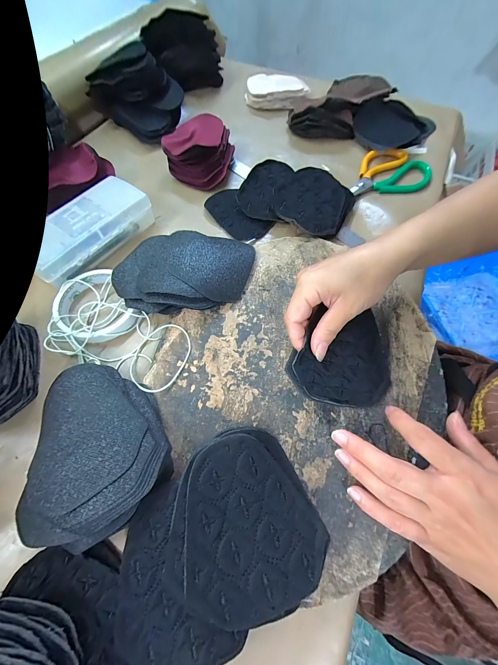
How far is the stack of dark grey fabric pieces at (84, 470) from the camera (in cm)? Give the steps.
Endpoints: (79, 364), (77, 554)
Physical size ≈ 15.7 cm
Apparent size = sqrt((79 - 77)^2 + (554 - 364)^2) = 190 px
Focal length ≈ 260 px
Distance from the camera = focal length * physical size / apparent size = 260 * 15.7 / 190 = 21.5 cm
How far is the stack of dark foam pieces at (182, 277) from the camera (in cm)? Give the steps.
Endpoints: (111, 272), (251, 271)
Physical size ≈ 16.0 cm
Apparent size = sqrt((251 - 111)^2 + (272 - 271)^2) = 140 px
Distance from the camera = focal length * physical size / apparent size = 260 * 16.0 / 140 = 29.7 cm
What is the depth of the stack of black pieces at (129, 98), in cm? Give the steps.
Endpoints: (106, 58), (170, 132)
Physical size ≈ 16.4 cm
Apparent size = sqrt((170 - 106)^2 + (132 - 58)^2) = 98 px
Distance from the camera = focal length * physical size / apparent size = 260 * 16.4 / 98 = 43.5 cm
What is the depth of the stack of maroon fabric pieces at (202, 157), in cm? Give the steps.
Endpoints: (201, 113), (201, 191)
Physical size ≈ 12.2 cm
Apparent size = 191 - 113 = 78 px
Distance from the camera = focal length * physical size / apparent size = 260 * 12.2 / 78 = 40.7 cm
